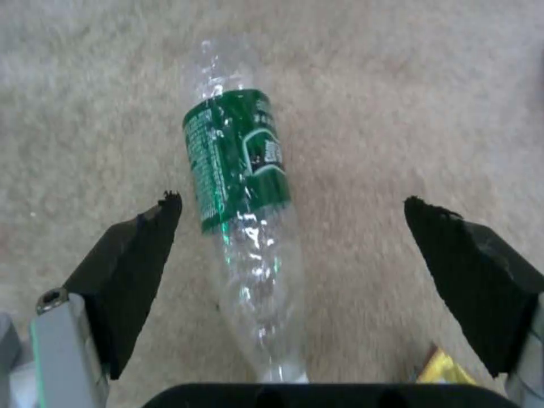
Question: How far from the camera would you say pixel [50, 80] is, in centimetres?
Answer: about 21.5 centimetres

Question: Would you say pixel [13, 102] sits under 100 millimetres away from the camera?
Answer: no

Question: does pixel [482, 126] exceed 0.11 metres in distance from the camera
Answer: yes

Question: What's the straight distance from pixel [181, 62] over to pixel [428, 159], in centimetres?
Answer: about 22.7 centimetres

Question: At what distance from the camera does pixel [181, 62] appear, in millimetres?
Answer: about 231 millimetres

